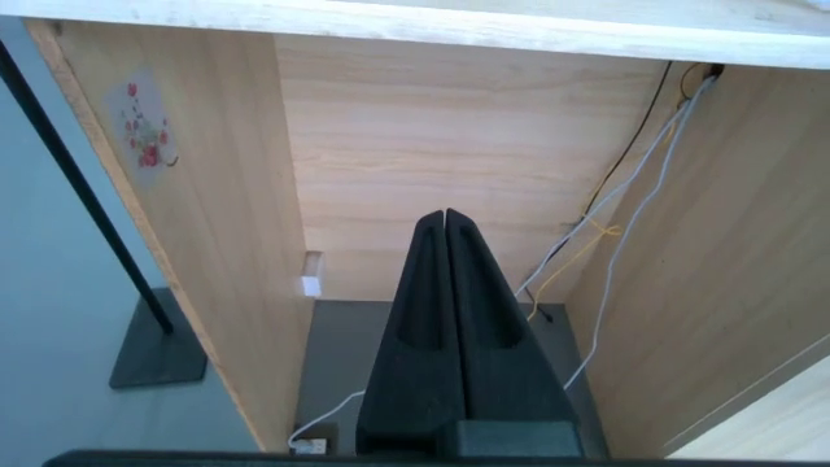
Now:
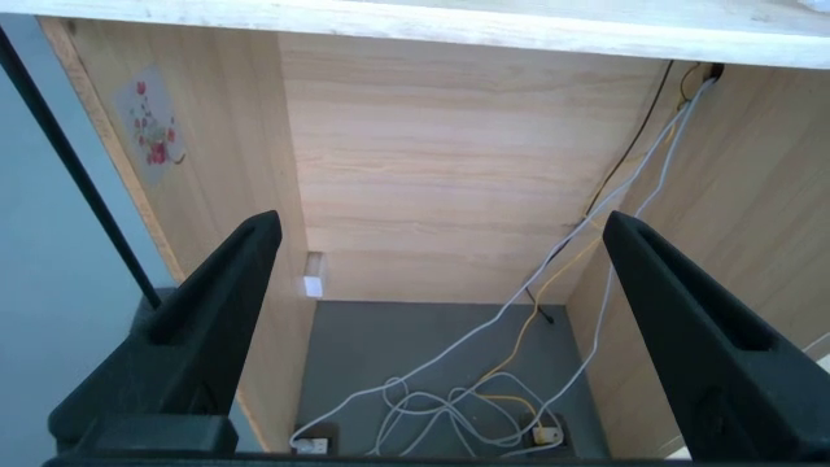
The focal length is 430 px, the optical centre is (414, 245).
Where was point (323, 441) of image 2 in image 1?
[322, 442]
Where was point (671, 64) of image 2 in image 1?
[671, 63]
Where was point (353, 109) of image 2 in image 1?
[350, 108]
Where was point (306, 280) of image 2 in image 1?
[304, 280]
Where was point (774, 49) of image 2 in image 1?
[778, 50]
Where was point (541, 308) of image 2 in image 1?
[540, 306]
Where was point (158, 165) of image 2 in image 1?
[151, 167]
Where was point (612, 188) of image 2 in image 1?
[612, 187]
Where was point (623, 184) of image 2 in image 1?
[622, 183]
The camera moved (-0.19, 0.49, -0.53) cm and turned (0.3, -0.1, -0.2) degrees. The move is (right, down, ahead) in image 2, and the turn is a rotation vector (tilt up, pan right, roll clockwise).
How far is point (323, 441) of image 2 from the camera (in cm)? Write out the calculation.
Match in image 1: (322, 442)
Lens distortion: small
Corrected for the turn = (322, 442) rotated by (-0.3, 0.1, 0.2) degrees = (322, 444)
Parallax in y = 444 - 441 = 3 px, too small to triangulate
Depth by eye ≈ 98.1 cm
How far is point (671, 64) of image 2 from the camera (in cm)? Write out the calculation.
Match in image 1: (671, 63)
Lens distortion: small
Corrected for the turn = (671, 63) rotated by (-0.3, 0.1, 0.2) degrees = (672, 66)
Parallax in y = 66 - 64 = 2 px, too small to triangulate
Depth by eye ≈ 75.7 cm
